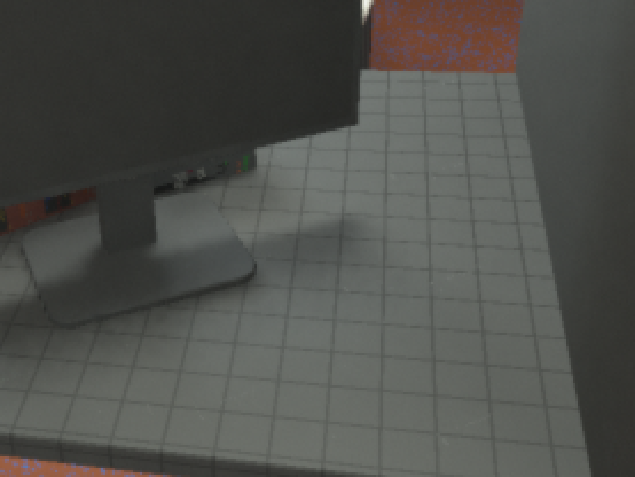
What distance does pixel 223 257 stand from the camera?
3.585 ft

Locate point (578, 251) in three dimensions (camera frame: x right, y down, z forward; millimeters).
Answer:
(219, 9, 984)

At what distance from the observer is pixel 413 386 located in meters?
0.969

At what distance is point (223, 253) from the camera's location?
3.606 ft

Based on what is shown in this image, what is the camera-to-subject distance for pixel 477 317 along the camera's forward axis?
3.436 feet

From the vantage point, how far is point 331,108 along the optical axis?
1103 mm

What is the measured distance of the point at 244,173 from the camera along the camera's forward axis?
124.2cm

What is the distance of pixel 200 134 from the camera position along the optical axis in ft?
3.440

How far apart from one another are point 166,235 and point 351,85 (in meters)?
0.247

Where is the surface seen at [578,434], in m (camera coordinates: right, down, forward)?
(0.205, 0.157, 0.933)

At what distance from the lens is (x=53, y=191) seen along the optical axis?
100.9cm

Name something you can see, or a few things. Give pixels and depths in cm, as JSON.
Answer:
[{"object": "monitor", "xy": [102, 49], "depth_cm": 94.8}]
